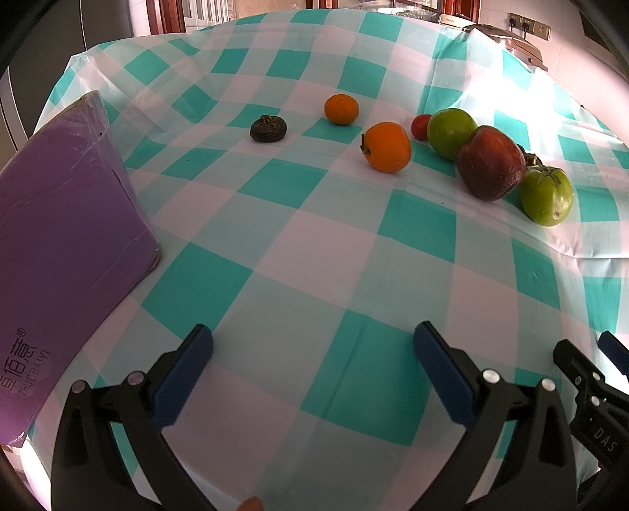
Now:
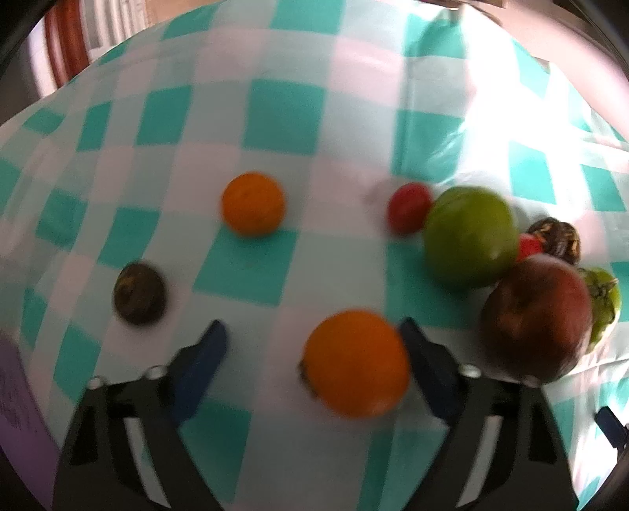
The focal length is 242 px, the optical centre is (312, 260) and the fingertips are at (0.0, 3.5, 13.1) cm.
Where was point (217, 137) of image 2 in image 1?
[323, 81]
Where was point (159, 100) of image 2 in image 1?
[286, 55]
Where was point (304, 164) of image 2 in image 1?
[370, 102]
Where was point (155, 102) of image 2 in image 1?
[284, 55]
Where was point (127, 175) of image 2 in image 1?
[257, 89]
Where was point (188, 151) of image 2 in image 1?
[304, 85]
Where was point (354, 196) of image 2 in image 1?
[395, 121]
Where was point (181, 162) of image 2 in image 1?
[298, 89]
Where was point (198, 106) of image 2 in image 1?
[313, 64]
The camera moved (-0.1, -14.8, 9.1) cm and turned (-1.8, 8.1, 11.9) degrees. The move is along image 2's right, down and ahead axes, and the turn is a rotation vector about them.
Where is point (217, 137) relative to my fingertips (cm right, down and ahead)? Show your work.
Same point in image 1: (323, 81)
Lens distortion: too large to triangulate
Depth ~ 14.9 cm
Right of the camera ~ -6.9 cm
Down from the camera ~ -8.9 cm
Offset = (right, down, depth) - fingertips = (-6.9, -8.9, 14.9) - (0.0, 3.5, 13.1) = (-6.9, -12.4, 1.8) cm
Would closing now pinch that exact spot? no
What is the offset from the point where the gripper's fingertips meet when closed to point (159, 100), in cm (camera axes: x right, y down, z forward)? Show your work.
Same point in image 1: (286, 55)
Lens distortion: too large to triangulate
Depth ~ 13.6 cm
Right of the camera ~ -12.7 cm
Down from the camera ~ -13.2 cm
Offset = (right, down, depth) - fingertips = (-12.7, -13.2, 13.6) - (0.0, 3.5, 13.1) = (-12.7, -16.7, 0.5) cm
Would closing now pinch that exact spot? no
